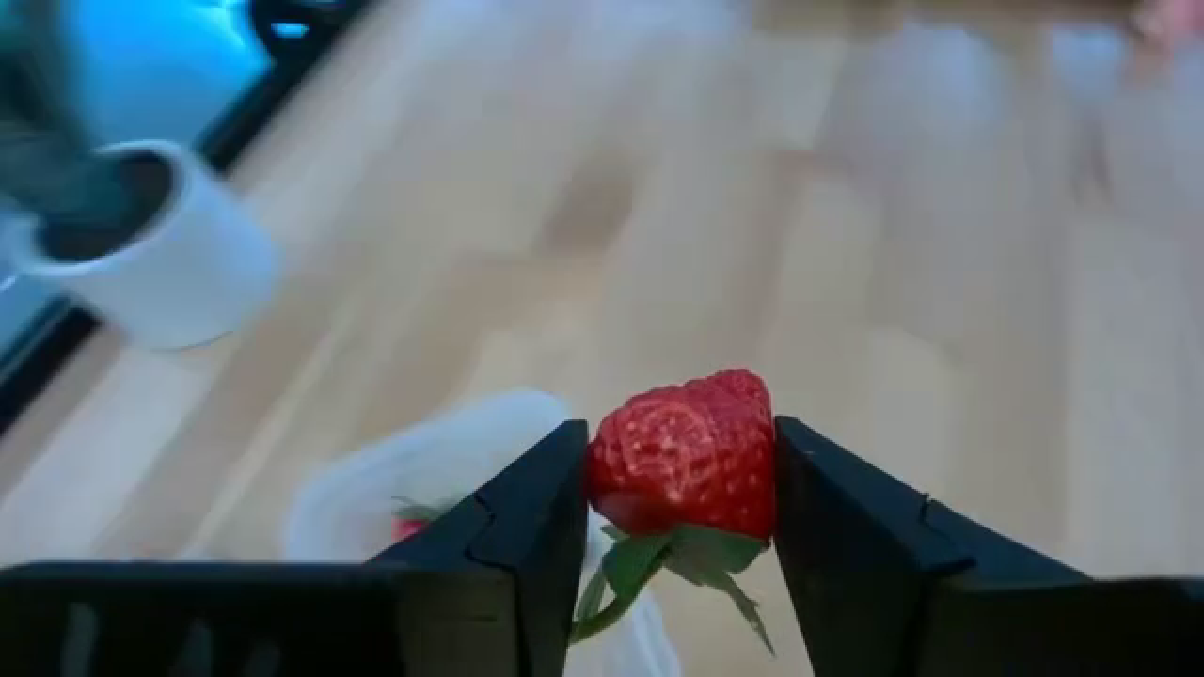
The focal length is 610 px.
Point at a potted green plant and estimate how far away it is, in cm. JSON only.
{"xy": [136, 234], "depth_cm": 30.9}
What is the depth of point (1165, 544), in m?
0.245
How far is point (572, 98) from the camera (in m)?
0.432
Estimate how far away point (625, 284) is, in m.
0.344
